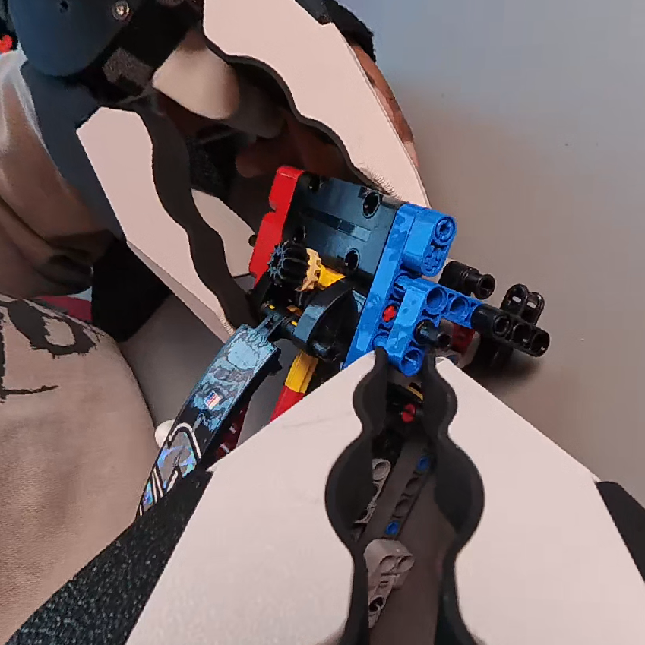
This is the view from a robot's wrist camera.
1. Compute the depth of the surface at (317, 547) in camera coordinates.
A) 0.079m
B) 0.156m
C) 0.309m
A)
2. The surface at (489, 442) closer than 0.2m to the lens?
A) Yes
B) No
A)
